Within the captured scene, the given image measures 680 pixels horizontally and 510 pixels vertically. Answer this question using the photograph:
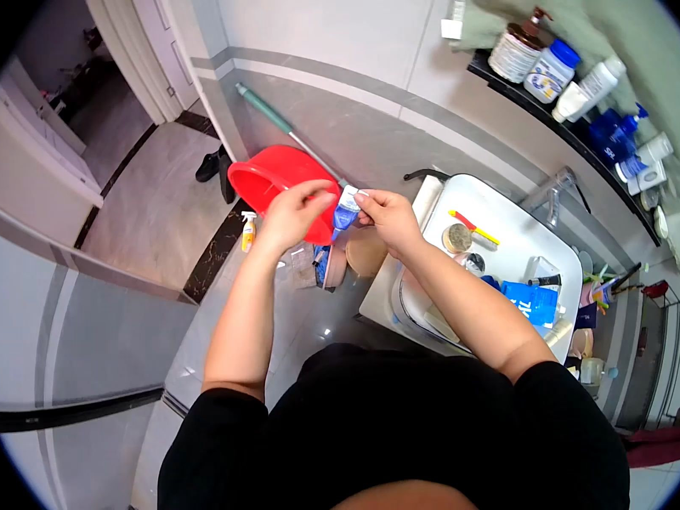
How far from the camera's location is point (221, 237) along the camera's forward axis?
1429mm

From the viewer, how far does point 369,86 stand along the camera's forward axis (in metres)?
0.566

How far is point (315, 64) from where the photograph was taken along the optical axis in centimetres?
56.7

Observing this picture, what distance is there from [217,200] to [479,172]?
1.423 m

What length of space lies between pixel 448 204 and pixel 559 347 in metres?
0.477

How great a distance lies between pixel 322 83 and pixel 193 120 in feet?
5.811

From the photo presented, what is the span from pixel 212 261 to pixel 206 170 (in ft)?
1.926

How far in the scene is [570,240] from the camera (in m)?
0.561

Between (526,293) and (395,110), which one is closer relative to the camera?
(526,293)

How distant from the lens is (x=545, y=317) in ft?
1.520

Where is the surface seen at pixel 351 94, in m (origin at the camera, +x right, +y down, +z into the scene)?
(0.026, -0.433, 0.613)

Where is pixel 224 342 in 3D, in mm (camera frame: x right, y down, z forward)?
(-150, 111, 302)

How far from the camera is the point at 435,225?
61.6 centimetres

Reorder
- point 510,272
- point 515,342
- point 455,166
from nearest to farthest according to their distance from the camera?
1. point 515,342
2. point 510,272
3. point 455,166

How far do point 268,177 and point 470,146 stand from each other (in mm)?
701

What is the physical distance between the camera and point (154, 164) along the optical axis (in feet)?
5.309

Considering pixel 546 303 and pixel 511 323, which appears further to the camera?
pixel 546 303

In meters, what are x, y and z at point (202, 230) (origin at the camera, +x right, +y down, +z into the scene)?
(-0.862, -0.151, 1.477)

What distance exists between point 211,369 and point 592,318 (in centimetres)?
84.2

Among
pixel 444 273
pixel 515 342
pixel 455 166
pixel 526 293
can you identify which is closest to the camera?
pixel 515 342

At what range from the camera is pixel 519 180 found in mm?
556

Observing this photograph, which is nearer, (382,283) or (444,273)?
(444,273)

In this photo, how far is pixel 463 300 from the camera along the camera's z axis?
0.980ft
